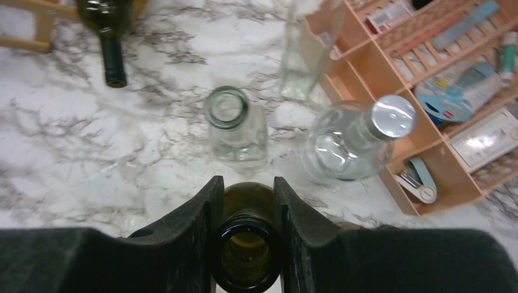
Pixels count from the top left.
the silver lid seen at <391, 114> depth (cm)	19
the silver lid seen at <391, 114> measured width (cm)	4
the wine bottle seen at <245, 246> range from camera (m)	0.11
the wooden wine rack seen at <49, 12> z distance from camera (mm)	383
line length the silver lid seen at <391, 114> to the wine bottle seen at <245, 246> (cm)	15
